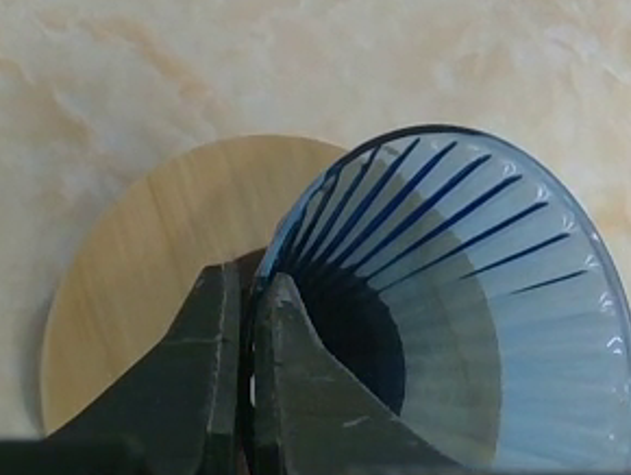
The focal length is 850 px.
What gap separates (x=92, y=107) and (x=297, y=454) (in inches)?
11.60

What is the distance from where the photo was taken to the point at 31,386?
31.7cm

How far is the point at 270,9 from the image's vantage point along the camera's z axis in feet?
1.280

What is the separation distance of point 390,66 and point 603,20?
0.144 metres

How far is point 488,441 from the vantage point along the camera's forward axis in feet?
0.610

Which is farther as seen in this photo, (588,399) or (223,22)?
(223,22)

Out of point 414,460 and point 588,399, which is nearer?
point 414,460

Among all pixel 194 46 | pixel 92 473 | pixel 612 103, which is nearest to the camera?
pixel 92 473

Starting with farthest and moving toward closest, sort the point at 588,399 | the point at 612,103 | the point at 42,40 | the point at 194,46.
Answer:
1. the point at 612,103
2. the point at 194,46
3. the point at 42,40
4. the point at 588,399

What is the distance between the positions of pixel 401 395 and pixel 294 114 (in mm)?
214

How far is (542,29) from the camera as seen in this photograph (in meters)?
0.458

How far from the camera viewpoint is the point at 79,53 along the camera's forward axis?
0.347 metres

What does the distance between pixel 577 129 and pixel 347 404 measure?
395mm

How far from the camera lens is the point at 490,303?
18.8 cm

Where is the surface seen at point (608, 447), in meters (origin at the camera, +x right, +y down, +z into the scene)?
(0.057, 0.041, 0.175)

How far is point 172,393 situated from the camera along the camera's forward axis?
9.1 centimetres

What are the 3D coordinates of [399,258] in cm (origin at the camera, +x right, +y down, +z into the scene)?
(1.8, 0.4, 18.9)

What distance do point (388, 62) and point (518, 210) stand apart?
0.246 metres

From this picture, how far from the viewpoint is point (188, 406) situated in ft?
0.288

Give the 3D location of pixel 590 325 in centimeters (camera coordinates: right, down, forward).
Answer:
(5.6, 1.8, 17.9)

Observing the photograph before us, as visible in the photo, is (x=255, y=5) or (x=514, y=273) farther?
(x=255, y=5)

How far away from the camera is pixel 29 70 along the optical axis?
33.7 centimetres
